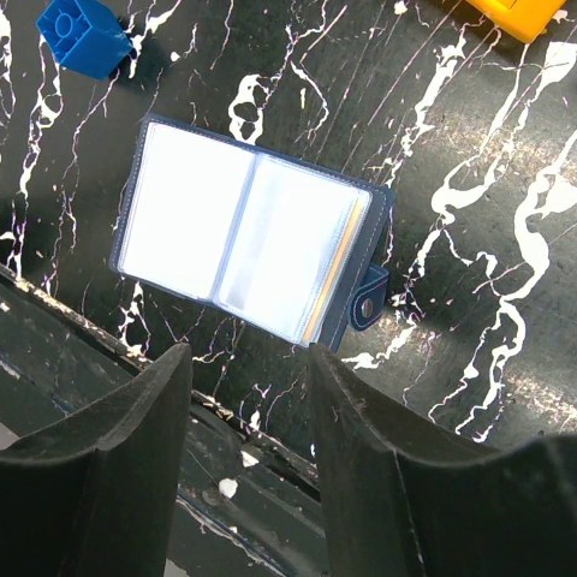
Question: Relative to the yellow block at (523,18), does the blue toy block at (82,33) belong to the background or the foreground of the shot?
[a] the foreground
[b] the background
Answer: b

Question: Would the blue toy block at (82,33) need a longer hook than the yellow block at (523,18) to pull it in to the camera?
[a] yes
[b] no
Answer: a

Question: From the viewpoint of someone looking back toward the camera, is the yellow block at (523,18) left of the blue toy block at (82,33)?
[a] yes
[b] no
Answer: a

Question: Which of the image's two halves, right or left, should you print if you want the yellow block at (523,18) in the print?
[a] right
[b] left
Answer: a

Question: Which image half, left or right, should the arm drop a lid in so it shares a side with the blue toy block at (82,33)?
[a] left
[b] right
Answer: a

